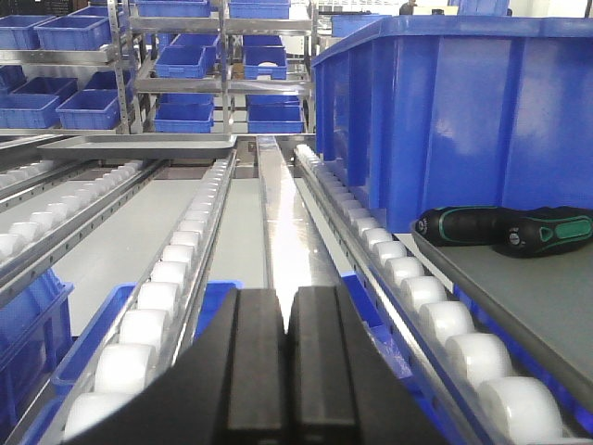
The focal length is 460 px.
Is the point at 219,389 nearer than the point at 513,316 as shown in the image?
Yes

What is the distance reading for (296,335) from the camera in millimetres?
92

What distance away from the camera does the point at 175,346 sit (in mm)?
270

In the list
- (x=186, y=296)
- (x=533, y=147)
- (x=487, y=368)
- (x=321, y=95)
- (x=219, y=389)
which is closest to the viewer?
(x=219, y=389)

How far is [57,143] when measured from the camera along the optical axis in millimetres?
896

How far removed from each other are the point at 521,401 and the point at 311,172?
1.896 ft

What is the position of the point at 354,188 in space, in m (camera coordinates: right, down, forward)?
(0.080, -0.015, 0.536)

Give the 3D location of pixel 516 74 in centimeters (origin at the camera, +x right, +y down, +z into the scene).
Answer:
(17.4, -9.6, 35.0)

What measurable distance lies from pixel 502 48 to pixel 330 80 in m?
0.33

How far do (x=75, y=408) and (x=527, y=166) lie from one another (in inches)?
13.78

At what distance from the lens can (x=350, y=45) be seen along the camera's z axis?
465mm

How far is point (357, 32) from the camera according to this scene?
44.2 centimetres

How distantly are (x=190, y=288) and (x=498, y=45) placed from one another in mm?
290

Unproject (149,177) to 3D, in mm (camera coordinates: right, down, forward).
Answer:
(-251, -44, 840)

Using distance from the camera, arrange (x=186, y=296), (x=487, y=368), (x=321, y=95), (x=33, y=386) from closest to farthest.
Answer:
(x=487, y=368) < (x=186, y=296) < (x=321, y=95) < (x=33, y=386)

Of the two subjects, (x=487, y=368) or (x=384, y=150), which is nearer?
(x=487, y=368)

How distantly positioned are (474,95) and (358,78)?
14.9 cm

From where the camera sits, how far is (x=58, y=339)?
1.11 meters

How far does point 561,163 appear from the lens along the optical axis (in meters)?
0.37

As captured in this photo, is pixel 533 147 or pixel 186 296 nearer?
pixel 186 296

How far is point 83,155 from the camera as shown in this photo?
2.761ft

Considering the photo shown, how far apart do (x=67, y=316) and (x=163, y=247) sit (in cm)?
93.0

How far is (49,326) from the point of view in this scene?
3.511 ft
